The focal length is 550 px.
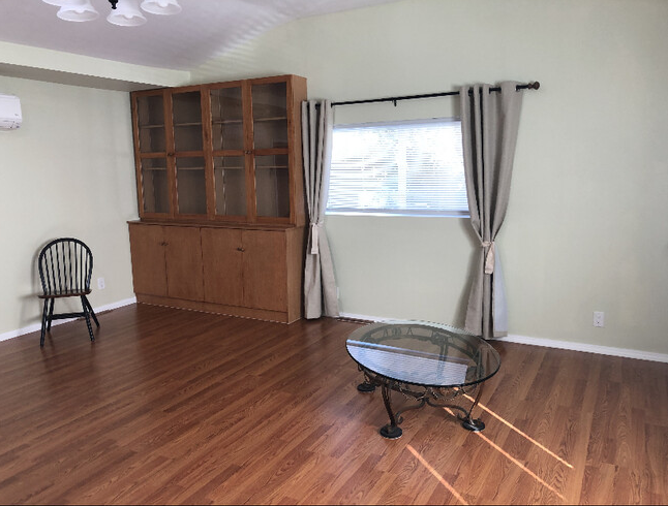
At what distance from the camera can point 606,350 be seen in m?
3.91

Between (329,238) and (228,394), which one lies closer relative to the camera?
(228,394)

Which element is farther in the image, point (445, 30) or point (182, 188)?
point (182, 188)

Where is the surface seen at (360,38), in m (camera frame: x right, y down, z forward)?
(0.22, -1.77, 4.51)

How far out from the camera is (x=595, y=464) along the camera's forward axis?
2.50 m

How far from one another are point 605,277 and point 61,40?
4.33m

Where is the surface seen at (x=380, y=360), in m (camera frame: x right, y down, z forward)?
(0.25, 0.58, 2.94)

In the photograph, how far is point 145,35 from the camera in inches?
171

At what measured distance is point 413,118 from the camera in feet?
14.4

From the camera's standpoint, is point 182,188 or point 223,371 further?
point 182,188

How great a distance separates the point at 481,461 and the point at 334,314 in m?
2.47

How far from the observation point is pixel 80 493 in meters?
2.34

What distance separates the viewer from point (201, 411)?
10.2ft

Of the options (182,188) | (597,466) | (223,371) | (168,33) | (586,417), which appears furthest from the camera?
(182,188)

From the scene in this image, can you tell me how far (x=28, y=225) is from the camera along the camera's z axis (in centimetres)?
466

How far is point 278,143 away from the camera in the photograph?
479 centimetres

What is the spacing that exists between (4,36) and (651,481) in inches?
185

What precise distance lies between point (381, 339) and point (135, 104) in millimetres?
3704

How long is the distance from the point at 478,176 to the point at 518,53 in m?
0.91

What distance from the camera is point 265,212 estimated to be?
16.2ft

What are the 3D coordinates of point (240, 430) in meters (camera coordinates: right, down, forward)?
(-0.49, 0.93, 2.87)

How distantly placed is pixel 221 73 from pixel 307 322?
2.51m

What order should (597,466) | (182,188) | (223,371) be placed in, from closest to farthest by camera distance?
(597,466) → (223,371) → (182,188)
